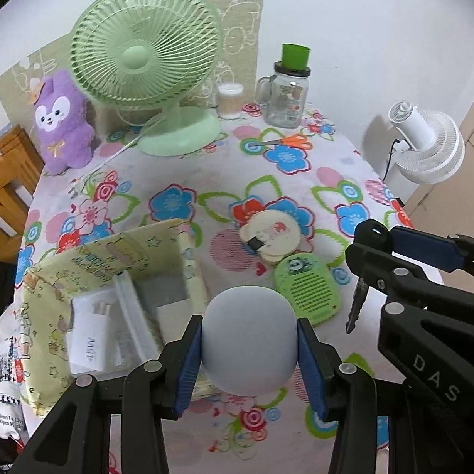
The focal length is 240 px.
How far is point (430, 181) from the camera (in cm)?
55.0
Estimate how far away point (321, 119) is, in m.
0.484
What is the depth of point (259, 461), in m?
0.193
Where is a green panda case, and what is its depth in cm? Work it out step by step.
Position in the image: (304, 280)
Edge pixels: (285, 258), (331, 316)
Apparent size = sqrt((331 - 285)^2 + (316 - 258)^2) = 74 px
True size ≈ 9.3 cm
Distance = focal length * true size / apparent size = 240 * 9.3 / 74 = 30.2 cm
